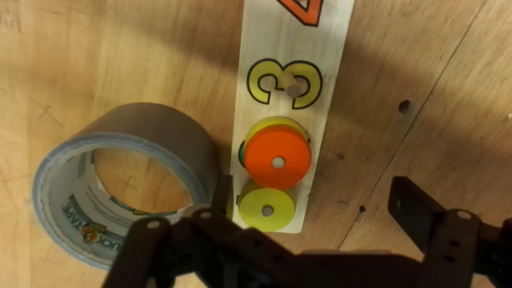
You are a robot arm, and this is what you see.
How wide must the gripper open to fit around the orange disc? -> ~3.7 cm
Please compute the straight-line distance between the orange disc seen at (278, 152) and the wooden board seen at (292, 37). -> ~6.4 cm
